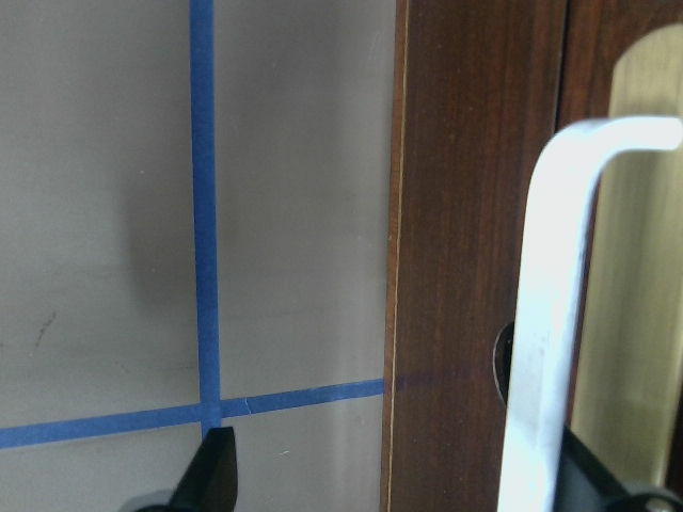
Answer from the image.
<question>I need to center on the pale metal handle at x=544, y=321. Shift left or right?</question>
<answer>right</answer>
